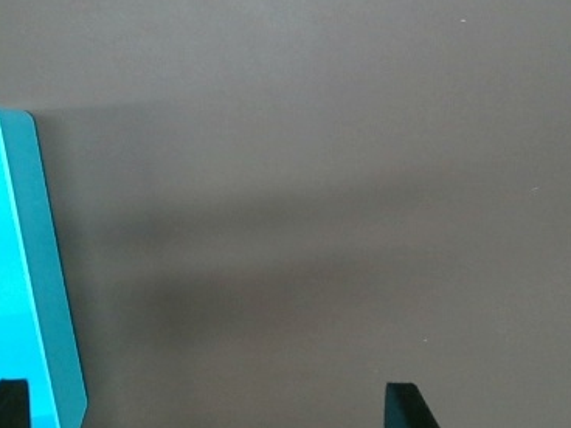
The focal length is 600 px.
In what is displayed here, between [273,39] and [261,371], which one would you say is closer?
[273,39]

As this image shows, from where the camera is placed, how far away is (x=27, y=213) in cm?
48.7

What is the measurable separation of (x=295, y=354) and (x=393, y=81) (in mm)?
280

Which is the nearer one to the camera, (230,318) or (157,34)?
(157,34)

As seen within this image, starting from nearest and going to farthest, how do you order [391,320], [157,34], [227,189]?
[157,34]
[227,189]
[391,320]

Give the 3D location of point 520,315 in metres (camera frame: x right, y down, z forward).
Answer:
(0.230, 0.099, 0.615)

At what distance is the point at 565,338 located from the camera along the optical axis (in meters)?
0.623

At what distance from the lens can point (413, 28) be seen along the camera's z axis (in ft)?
1.790

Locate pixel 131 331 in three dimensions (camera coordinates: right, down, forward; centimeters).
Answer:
(-15.1, 11.4, 59.0)

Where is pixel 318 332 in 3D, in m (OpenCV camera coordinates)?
(0.032, 0.115, 0.604)

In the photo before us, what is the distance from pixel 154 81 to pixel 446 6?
275mm

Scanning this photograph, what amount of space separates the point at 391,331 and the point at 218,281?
0.178 meters

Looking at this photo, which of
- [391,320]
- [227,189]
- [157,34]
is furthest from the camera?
[391,320]

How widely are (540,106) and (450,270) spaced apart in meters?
0.177

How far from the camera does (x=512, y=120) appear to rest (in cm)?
57.1

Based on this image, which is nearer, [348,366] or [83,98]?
[83,98]

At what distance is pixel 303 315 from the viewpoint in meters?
0.599

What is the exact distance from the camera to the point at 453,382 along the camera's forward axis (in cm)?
62.5

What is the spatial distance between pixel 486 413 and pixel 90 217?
44.0 centimetres

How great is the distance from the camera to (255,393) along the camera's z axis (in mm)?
613

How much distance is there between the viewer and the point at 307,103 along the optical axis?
0.553 meters

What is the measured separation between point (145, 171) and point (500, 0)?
1.189 ft

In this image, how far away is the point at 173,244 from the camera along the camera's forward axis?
57.4 centimetres
